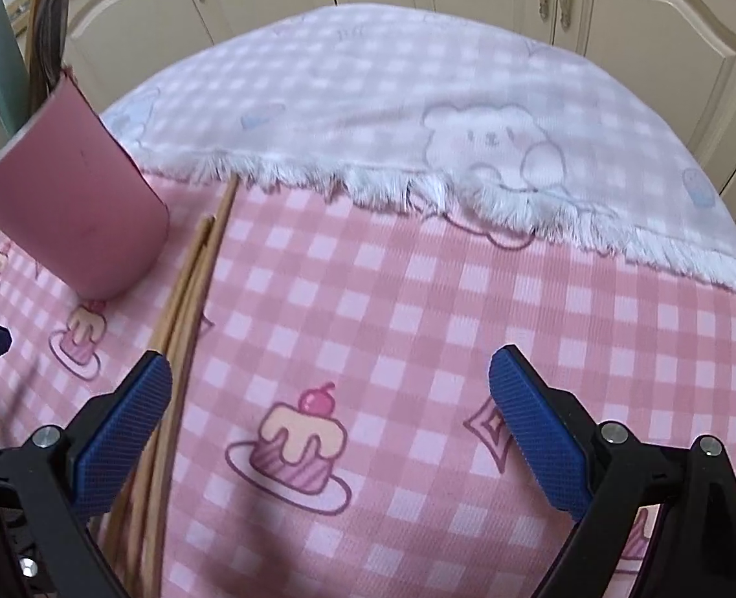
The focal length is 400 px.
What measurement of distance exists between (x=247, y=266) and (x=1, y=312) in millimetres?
217

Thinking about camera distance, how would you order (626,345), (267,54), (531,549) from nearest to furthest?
(531,549) → (626,345) → (267,54)

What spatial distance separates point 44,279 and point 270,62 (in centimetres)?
23.8

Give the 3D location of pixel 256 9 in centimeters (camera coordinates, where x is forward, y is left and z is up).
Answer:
(92.0, 32.0, 84.7)

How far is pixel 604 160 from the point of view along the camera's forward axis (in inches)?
7.11

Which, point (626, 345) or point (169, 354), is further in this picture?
point (169, 354)

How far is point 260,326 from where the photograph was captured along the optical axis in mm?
177

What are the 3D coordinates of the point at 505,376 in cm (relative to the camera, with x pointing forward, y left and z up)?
(10.9, -3.9, -2.3)

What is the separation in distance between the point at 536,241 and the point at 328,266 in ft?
0.320

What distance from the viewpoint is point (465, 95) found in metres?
0.213

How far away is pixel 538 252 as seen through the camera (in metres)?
0.170

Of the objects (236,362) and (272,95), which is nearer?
(236,362)

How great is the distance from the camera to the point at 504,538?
0.125 metres

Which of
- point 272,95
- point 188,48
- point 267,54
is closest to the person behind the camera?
point 272,95

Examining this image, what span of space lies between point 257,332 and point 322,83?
175mm

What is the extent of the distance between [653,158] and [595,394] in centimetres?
14.0

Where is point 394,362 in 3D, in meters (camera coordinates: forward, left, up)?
(0.162, -0.011, -0.026)

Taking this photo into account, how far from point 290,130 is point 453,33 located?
0.147 meters

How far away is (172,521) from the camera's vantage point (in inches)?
5.62

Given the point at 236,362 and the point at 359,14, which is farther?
the point at 359,14

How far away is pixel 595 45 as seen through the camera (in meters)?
0.495

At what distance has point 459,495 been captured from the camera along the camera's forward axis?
0.446ft

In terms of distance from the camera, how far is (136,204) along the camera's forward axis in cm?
18.2
